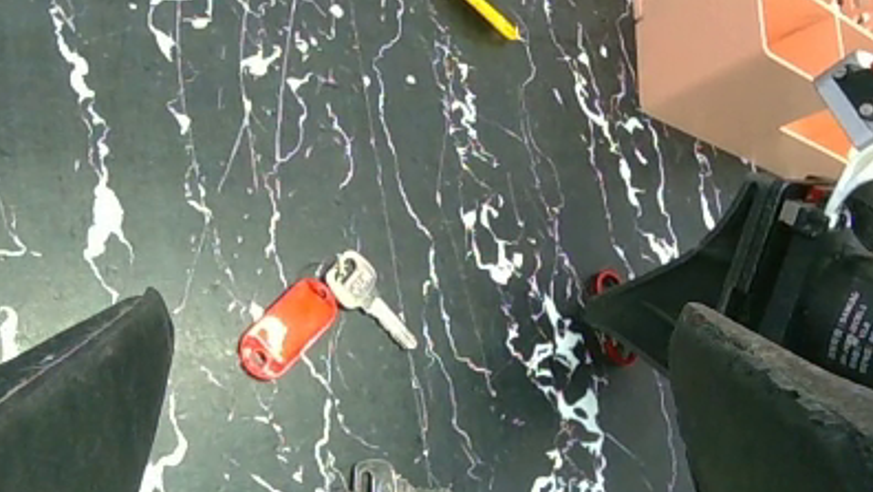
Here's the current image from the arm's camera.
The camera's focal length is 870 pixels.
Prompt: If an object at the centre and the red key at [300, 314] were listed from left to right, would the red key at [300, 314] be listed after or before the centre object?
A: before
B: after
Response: A

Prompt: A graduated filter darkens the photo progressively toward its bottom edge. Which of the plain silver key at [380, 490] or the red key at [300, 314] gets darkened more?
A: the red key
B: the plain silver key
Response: B

